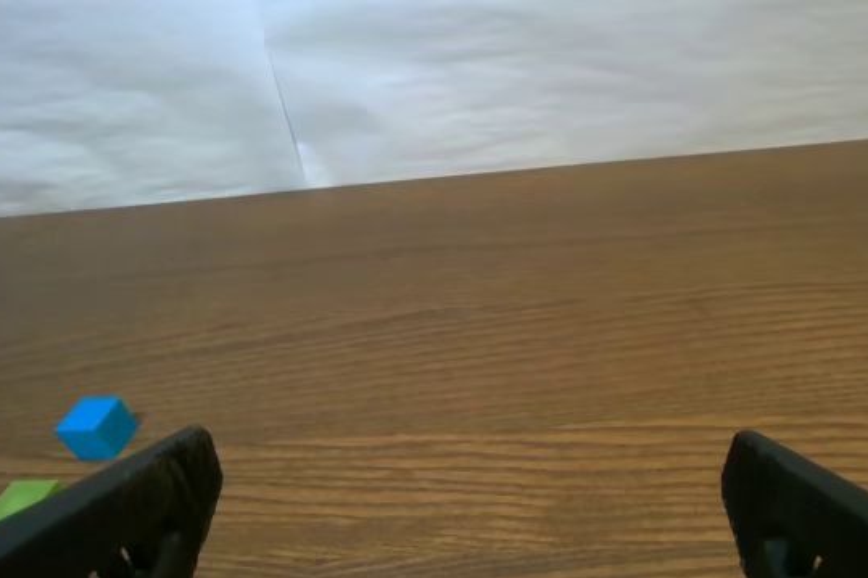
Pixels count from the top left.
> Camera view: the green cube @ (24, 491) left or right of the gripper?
Left
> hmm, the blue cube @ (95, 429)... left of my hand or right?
Left
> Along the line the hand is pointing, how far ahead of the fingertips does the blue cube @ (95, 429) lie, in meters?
0.159 m
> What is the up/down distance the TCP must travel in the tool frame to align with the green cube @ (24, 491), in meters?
0.146 m down
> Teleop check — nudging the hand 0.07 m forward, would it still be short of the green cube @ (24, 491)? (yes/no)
Yes
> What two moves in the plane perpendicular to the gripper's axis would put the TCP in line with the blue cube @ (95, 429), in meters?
0.225 m left, then 0.144 m down
